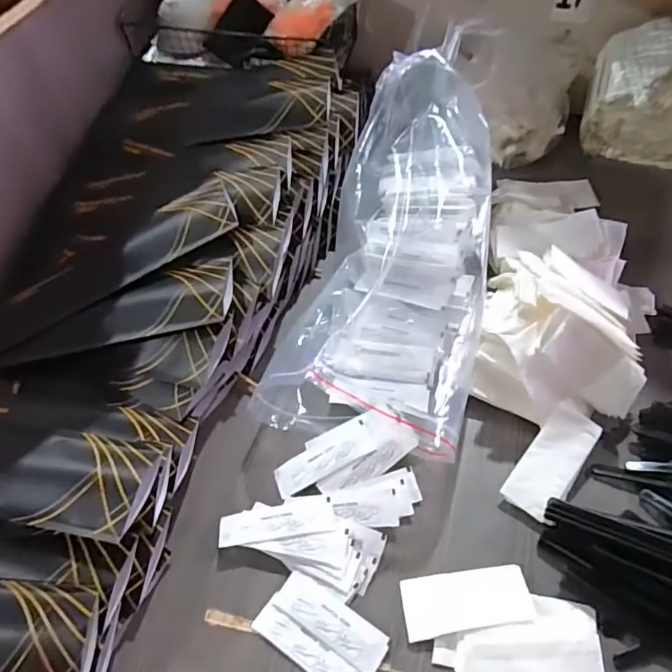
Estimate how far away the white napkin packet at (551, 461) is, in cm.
46.5
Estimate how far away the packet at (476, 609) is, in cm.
41.7
